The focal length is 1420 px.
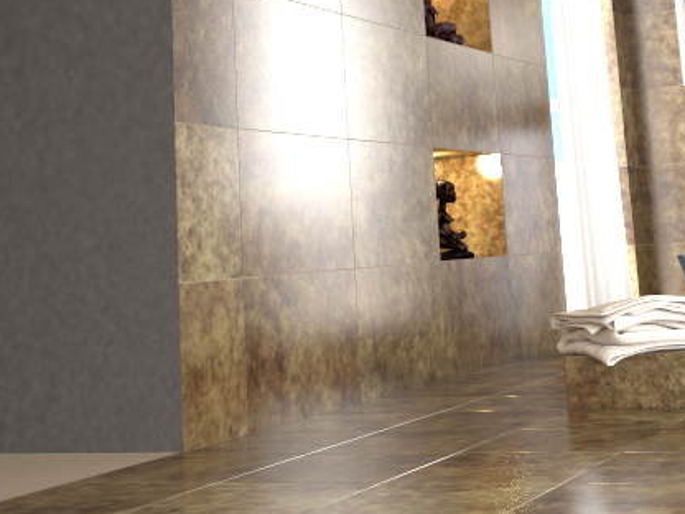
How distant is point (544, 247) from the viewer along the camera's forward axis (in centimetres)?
542

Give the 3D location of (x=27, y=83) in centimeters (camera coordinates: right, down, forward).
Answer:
(-76, -42, 348)

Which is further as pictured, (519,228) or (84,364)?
(519,228)

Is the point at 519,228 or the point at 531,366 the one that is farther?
the point at 519,228

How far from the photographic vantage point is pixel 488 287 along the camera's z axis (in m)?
4.90

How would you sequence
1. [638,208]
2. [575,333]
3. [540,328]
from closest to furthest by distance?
[575,333] → [540,328] → [638,208]

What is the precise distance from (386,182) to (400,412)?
2.58ft

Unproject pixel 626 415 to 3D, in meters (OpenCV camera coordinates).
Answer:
(0.64, 0.35, 3.32)

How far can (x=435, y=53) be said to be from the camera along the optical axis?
4.63m

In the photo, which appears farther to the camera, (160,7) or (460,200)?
(460,200)

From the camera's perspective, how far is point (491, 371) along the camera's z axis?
4747 millimetres

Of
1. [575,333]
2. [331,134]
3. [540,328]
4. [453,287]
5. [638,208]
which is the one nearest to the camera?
[575,333]

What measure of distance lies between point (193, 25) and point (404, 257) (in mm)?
1234

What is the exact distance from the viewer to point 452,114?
15.5ft

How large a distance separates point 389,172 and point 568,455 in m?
1.63

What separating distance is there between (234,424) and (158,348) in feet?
0.95

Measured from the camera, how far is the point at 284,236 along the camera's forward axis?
3704mm

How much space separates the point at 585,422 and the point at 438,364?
128 cm

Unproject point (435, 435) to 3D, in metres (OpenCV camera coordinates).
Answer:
(0.20, 0.37, 3.22)

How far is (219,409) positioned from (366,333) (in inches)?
30.2

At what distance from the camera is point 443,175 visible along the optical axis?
519 centimetres

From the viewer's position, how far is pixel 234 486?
107 inches

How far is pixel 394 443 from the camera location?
3139 millimetres
